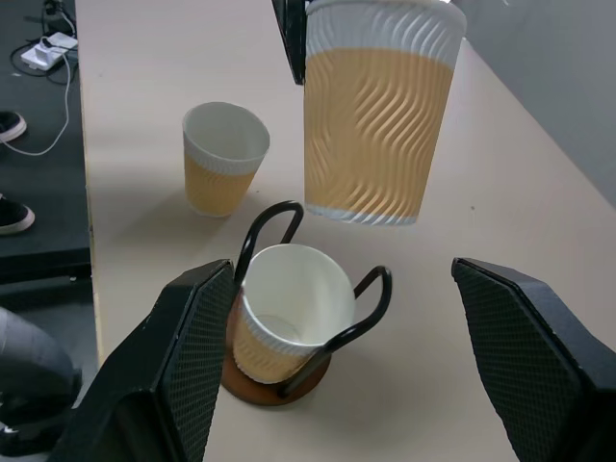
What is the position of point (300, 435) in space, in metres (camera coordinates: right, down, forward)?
(-0.002, 0.150, 0.277)

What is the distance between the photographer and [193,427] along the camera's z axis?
0.070 m

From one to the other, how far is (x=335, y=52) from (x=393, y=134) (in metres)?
0.039

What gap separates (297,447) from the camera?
27.2cm

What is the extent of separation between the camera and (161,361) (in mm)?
62

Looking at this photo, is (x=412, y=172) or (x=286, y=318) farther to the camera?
(x=286, y=318)

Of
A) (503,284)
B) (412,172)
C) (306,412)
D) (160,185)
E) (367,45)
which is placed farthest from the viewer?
(160,185)

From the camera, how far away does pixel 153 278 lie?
30.9cm

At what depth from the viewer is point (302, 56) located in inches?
6.71

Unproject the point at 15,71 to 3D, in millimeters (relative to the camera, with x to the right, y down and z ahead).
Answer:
(-1039, -580, 1356)

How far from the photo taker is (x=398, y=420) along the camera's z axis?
307mm

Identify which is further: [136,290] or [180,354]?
[136,290]

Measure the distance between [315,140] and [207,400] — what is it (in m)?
0.122

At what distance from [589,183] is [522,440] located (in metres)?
0.781

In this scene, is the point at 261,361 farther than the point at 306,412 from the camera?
No

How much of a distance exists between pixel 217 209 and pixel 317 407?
189 mm

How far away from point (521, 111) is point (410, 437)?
27.50 inches

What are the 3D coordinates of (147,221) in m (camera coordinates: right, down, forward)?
(-0.138, -0.009, 0.335)

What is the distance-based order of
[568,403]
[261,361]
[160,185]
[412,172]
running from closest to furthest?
1. [568,403]
2. [412,172]
3. [261,361]
4. [160,185]

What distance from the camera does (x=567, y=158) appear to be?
27.68 inches

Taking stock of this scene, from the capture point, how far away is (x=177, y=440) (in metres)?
0.063

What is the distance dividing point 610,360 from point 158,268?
0.306 meters

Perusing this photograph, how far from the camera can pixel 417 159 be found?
0.163 m
